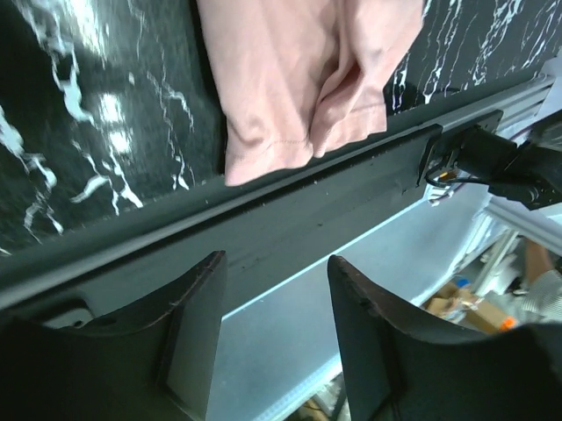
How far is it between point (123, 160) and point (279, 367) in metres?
0.433

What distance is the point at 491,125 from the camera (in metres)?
0.530

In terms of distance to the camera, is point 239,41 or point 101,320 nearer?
point 101,320

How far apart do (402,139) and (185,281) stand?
1.197 ft

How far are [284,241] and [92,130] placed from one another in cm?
21.2

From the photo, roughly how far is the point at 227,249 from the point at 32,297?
14.4cm

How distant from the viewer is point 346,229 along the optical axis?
0.422m

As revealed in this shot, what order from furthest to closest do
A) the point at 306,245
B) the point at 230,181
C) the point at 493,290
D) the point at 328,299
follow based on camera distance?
the point at 493,290 → the point at 328,299 → the point at 306,245 → the point at 230,181

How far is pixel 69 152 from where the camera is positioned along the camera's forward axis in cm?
18.3

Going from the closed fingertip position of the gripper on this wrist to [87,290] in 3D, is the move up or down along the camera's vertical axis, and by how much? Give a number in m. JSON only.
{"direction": "down", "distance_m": 0.034}

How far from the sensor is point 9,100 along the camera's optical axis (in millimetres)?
156

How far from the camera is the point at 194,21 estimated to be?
18.8 centimetres

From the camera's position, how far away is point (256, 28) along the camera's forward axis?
0.620ft

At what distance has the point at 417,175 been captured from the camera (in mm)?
470

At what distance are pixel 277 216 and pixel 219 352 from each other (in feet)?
0.599

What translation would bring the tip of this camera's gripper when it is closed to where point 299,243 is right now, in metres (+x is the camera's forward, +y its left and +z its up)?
(0.224, -0.021, -0.013)

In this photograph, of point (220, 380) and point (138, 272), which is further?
point (220, 380)

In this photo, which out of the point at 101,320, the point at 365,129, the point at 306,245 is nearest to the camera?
the point at 101,320

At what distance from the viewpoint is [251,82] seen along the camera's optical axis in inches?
8.25

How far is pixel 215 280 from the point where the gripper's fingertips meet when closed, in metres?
0.035

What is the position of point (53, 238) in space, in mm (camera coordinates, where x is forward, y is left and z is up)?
(202, 137, -15)

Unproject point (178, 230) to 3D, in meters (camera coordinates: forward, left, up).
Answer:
(0.267, 0.081, -0.013)

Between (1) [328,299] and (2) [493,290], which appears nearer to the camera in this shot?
(1) [328,299]

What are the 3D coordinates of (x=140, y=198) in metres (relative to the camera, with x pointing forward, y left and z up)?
(0.225, 0.094, 0.010)

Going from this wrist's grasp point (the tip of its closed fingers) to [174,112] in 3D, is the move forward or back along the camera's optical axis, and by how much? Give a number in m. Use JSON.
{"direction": "forward", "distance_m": 0.060}

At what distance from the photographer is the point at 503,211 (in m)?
0.800

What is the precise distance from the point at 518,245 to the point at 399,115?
1343 millimetres
